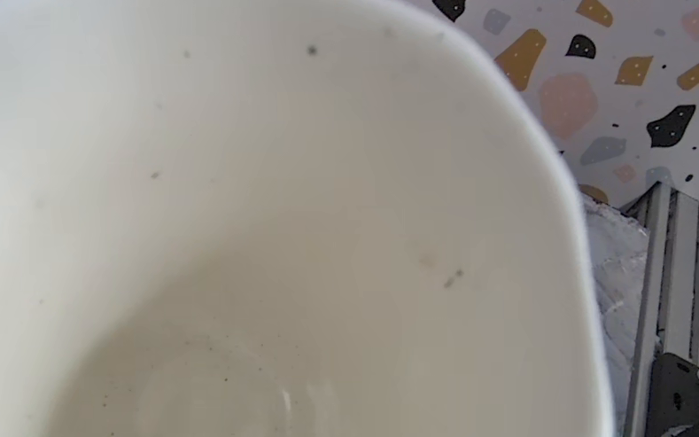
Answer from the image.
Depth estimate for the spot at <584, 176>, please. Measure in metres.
0.737
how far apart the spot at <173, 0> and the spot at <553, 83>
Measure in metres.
0.671
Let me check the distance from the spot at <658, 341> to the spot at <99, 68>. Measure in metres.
0.582
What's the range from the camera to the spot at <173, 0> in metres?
0.066
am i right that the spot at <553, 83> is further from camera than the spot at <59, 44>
Yep
